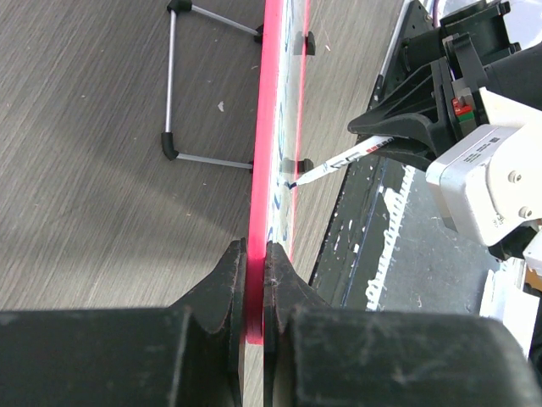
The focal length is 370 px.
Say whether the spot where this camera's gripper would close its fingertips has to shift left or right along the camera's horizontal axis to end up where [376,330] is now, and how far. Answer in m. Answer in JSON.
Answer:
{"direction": "right", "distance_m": 0.017}

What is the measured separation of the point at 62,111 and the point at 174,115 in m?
0.096

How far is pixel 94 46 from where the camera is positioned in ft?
0.997

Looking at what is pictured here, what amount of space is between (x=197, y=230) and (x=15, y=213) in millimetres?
151

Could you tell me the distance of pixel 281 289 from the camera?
9.2 centimetres

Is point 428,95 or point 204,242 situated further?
point 204,242

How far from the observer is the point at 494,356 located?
32 millimetres

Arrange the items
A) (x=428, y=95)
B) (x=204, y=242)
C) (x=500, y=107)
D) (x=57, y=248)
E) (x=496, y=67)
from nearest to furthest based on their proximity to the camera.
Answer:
1. (x=500, y=107)
2. (x=496, y=67)
3. (x=428, y=95)
4. (x=57, y=248)
5. (x=204, y=242)

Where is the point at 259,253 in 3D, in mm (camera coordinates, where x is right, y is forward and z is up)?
(-4, 122, -17)

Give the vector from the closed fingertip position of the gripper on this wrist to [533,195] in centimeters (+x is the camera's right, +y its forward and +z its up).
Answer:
(11.9, 0.9, 2.2)

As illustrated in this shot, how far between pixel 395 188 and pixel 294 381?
1.779 ft

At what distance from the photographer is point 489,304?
691mm

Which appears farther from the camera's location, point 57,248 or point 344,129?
point 344,129

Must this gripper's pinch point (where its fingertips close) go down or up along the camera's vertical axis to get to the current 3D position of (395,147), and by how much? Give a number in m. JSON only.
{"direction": "up", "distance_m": 0.060}

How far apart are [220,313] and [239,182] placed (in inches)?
12.36

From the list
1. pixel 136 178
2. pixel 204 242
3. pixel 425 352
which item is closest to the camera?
pixel 425 352

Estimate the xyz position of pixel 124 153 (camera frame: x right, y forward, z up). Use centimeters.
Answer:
(-12.9, 31.6, 4.4)

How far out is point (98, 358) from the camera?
31mm

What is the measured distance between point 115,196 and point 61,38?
0.134 meters

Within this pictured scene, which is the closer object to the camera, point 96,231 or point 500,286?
point 96,231

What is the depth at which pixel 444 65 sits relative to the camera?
251mm

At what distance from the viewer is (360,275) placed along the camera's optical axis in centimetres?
49.3

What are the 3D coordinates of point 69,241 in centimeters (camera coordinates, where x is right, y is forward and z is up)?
(-16.3, 28.9, -3.0)

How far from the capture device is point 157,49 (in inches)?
13.25

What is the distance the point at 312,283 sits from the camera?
445 millimetres

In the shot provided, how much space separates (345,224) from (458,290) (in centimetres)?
30.5

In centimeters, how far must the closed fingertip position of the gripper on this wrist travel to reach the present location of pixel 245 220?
24.2
